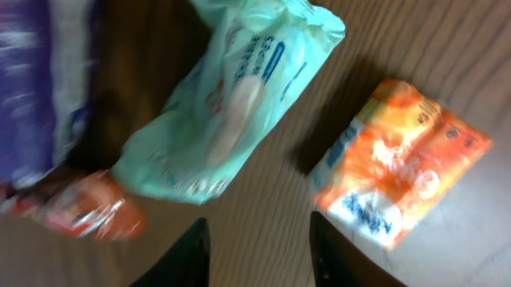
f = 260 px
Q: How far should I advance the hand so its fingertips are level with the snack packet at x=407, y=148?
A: Still 4.1 centimeters.
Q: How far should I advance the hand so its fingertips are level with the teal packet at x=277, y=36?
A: Still 3.7 centimeters.
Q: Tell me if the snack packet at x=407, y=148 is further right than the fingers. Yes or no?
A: yes
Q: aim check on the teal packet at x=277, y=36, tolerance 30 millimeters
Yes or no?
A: no
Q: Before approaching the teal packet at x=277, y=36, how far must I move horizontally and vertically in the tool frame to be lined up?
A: The gripper should go 0.9 centimeters right and 6.7 centimeters up.
